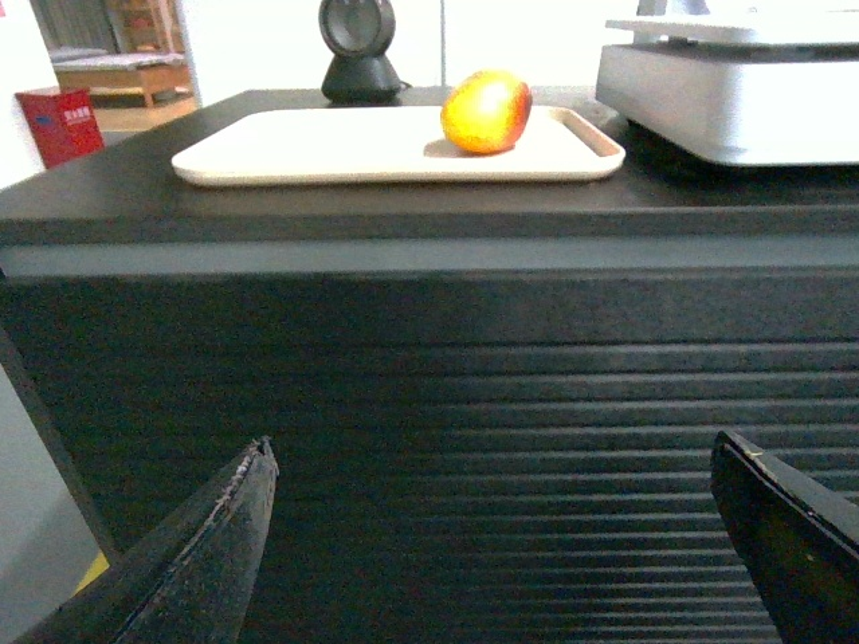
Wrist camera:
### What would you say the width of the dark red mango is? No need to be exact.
About 0.06 m across.

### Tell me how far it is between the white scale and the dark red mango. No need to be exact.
0.16 m

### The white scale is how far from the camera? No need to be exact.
About 0.30 m from the camera.

